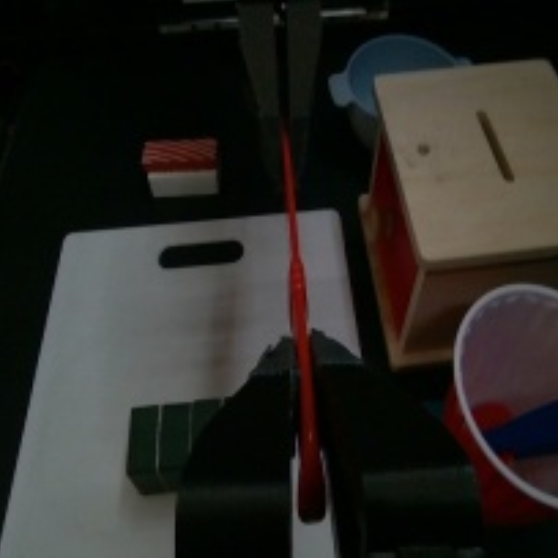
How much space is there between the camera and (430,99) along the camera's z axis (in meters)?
0.305

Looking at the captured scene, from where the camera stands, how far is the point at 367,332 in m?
0.327

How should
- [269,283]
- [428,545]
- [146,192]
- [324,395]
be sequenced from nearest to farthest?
[428,545] < [324,395] < [269,283] < [146,192]

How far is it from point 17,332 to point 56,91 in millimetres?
238

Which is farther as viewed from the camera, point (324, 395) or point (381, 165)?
point (381, 165)

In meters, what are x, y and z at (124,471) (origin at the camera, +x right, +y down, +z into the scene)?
(-0.103, 0.096, 0.279)

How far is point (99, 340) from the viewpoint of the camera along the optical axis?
1.062 feet

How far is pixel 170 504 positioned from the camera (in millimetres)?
270

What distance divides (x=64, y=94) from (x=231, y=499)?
49.1 cm

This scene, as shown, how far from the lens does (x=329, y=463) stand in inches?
4.39

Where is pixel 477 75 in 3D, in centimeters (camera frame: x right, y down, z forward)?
(14.7, -11.3, 32.0)

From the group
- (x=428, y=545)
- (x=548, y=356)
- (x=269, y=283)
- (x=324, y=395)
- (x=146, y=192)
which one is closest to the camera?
(x=428, y=545)

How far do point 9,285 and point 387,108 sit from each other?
314mm

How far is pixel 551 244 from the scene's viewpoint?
0.795 ft

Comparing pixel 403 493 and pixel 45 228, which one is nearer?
pixel 403 493

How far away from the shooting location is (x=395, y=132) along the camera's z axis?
0.289 meters

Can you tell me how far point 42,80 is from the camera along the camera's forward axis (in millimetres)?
484

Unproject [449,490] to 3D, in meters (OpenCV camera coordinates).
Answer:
(0.029, 0.027, 0.070)

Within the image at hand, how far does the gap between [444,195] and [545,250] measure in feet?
0.199

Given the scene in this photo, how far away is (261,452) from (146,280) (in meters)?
0.289

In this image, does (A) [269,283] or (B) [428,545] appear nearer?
(B) [428,545]

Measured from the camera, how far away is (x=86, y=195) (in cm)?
40.0
